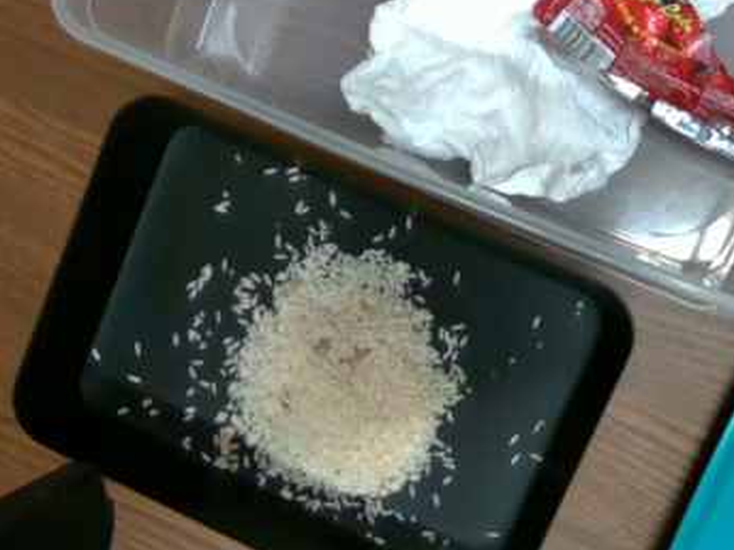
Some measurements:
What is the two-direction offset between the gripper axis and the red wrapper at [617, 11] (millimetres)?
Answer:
Go 77 millimetres right and 34 millimetres up.
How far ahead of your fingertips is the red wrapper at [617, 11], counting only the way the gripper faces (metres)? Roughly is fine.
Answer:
0.26 metres.
